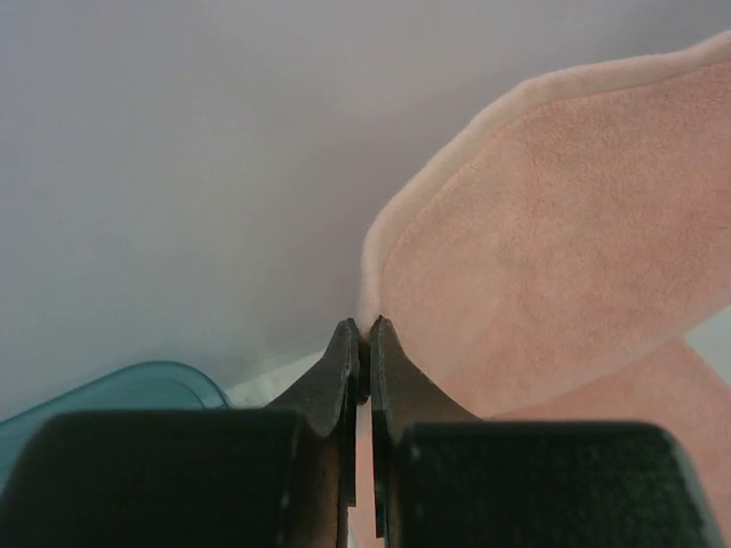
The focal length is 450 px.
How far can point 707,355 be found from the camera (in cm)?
41.0

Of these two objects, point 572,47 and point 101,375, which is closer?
point 572,47

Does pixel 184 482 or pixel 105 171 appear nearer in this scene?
pixel 184 482

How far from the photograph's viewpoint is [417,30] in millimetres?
274

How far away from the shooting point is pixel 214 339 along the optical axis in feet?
1.35

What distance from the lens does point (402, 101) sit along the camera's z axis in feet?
1.01

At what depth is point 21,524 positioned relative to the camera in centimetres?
2.9

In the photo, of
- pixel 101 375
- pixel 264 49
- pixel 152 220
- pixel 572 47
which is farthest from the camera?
pixel 101 375

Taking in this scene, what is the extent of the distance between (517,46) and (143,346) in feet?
1.25

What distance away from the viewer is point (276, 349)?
45.6 centimetres

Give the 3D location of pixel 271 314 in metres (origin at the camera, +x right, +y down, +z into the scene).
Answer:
(-0.094, 0.036, 0.418)

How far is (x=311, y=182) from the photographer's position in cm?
32.7

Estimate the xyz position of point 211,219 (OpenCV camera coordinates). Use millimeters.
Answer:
(-114, -40, 317)

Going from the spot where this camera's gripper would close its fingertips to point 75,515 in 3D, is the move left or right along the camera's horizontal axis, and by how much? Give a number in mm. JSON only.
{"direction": "left", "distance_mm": 18}

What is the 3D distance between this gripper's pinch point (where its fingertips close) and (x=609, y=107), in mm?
147

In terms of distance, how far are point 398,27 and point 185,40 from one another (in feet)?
0.40

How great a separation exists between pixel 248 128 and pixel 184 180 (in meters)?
0.05

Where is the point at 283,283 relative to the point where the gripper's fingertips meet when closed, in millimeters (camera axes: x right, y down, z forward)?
(-76, -12, 246)

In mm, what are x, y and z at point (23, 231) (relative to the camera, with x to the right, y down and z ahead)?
(-211, -27, 268)

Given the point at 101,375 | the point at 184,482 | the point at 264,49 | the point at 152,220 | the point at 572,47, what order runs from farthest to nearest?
the point at 101,375 > the point at 572,47 > the point at 152,220 > the point at 264,49 > the point at 184,482

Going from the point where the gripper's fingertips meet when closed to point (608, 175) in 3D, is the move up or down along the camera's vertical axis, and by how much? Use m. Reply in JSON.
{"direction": "up", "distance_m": 0.064}

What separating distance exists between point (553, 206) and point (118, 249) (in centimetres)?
27.6

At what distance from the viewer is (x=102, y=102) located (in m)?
0.23

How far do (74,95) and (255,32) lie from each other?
0.10 metres

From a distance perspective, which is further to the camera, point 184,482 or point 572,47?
point 572,47

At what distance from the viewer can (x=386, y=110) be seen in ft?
1.01
